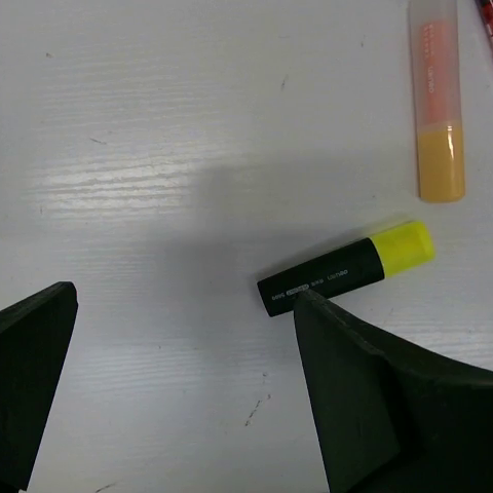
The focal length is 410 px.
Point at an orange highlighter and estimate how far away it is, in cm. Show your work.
Pixel: (432, 17)
Edge pixels: (415, 101), (459, 99)
Apparent span = sqrt((459 - 415)^2 + (101 - 99)^2) = 44 px
True span ≈ 2.6 cm
Distance = focal length * true span / apparent span = 410 * 2.6 / 44 = 24.2 cm
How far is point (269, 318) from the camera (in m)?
0.26
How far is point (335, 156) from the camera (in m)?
0.24
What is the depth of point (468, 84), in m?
0.24
